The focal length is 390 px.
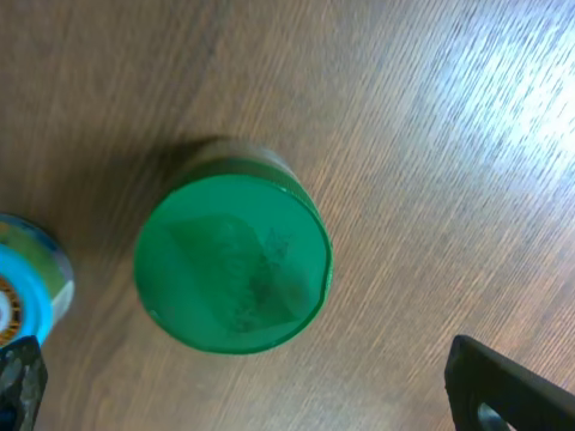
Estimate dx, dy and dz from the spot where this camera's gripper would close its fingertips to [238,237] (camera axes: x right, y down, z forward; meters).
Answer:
(-0.006, -0.028, 0.028)

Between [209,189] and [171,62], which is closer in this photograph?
[209,189]

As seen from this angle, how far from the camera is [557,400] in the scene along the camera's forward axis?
0.224ft

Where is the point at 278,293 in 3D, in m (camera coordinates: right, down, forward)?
(-0.003, 0.026, 0.130)

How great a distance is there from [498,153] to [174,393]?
235 millimetres

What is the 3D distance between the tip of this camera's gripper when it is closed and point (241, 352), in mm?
44

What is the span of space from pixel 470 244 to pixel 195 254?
171mm

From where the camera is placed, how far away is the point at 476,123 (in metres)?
0.207

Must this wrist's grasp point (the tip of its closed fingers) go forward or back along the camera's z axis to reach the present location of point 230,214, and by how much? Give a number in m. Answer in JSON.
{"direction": "forward", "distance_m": 0.025}

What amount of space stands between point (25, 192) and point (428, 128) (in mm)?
210

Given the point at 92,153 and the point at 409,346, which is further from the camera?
the point at 409,346

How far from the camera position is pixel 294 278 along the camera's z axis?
0.128m

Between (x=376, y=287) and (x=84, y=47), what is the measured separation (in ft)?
0.652

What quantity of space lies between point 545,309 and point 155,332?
0.779ft

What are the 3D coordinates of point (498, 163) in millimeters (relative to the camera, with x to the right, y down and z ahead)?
(111, -28, 216)

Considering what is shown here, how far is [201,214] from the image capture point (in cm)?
11.8

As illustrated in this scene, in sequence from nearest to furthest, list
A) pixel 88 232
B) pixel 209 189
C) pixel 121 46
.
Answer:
pixel 209 189 < pixel 121 46 < pixel 88 232

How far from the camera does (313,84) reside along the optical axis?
0.623ft

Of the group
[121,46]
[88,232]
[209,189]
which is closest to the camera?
[209,189]

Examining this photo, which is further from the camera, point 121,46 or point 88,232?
point 88,232

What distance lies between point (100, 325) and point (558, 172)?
0.884 ft

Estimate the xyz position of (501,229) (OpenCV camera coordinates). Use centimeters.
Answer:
(11.9, 0.8, 23.0)

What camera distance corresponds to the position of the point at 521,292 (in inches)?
9.69

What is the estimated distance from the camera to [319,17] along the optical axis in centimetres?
18.0

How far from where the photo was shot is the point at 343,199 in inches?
8.33

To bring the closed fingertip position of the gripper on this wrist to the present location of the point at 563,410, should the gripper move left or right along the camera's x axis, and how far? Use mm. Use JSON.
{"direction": "right", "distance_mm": 53}

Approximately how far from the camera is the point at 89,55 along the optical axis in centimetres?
17.2
